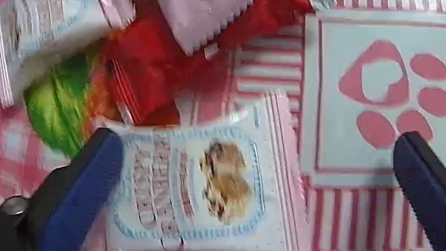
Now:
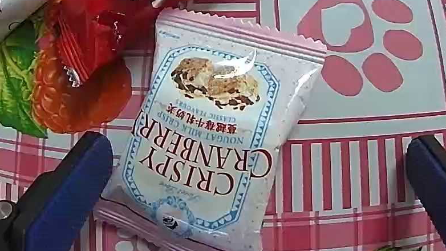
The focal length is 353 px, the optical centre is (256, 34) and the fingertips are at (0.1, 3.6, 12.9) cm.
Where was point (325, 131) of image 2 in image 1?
[357, 180]
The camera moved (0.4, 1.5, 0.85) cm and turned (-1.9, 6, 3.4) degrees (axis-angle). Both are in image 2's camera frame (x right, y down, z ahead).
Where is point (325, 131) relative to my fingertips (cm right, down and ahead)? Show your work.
Match in image 1: (357, 180)
Lens distortion: too large to triangulate
Depth ~ 11.5 cm
Right of the camera ~ 2.4 cm
Down from the camera ~ 3.3 cm
Offset = (right, down, depth) - fingertips = (2.4, 3.3, 11.5) - (0.1, 3.6, 12.9) = (2.3, -0.3, -1.4) cm
Between the fingers? maybe
